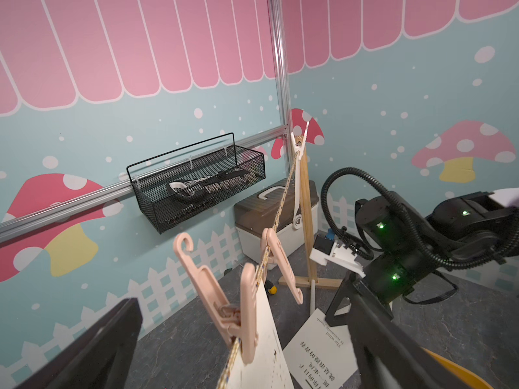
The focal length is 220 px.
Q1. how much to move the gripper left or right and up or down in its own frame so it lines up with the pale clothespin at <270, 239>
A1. right by 0.024 m and down by 0.033 m

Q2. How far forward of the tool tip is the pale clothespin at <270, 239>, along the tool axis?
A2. roughly 0.086 m

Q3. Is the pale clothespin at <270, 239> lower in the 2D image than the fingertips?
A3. no

